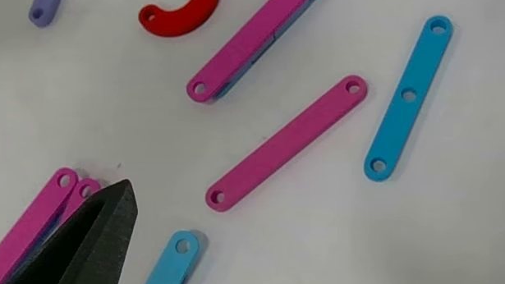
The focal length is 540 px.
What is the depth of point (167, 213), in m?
0.354
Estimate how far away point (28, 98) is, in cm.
40.4
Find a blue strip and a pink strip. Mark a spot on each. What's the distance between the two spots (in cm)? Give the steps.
Blue strip: pixel (429, 52), depth ≈ 34.0 cm
Pink strip: pixel (345, 95), depth ≈ 34.2 cm
Offset across the image ≈ 6.0 cm
Depth offset = 34.2 - 34.0 = 0.2 cm
Distance = √(offset across the image² + depth offset²) = √(6.0² + 0.2²) = 6.0 cm
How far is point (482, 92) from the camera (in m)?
0.334
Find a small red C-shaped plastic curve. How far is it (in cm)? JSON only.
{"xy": [169, 24], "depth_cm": 38.7}
